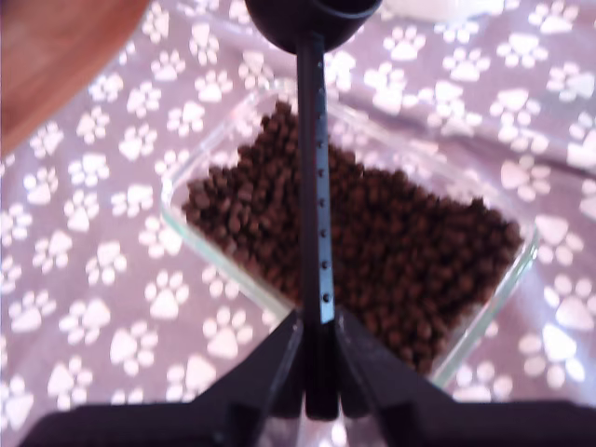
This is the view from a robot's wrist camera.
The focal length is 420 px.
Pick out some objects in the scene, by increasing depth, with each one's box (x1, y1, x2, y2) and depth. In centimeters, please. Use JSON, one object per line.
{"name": "brown pellet", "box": [183, 102, 522, 374], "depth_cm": 22.2}
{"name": "clear glass container", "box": [161, 80, 538, 387], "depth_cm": 30.7}

